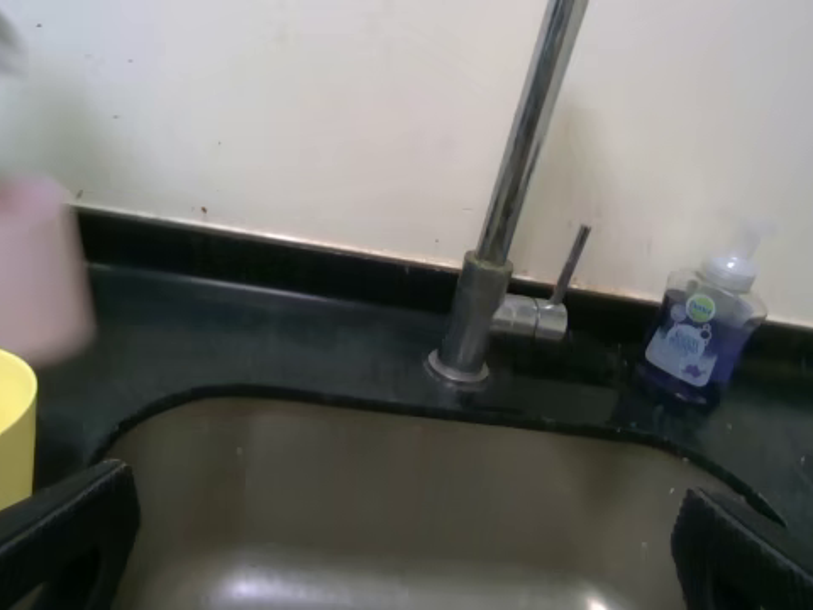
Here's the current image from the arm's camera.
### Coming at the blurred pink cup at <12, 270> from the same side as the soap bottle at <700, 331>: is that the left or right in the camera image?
Right.

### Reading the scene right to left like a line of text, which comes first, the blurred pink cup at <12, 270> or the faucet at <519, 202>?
The faucet.

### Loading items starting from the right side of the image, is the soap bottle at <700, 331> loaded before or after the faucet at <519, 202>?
Before.

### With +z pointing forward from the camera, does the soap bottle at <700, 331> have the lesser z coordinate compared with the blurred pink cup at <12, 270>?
No.

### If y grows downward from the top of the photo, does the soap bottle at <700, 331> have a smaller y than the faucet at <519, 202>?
No.

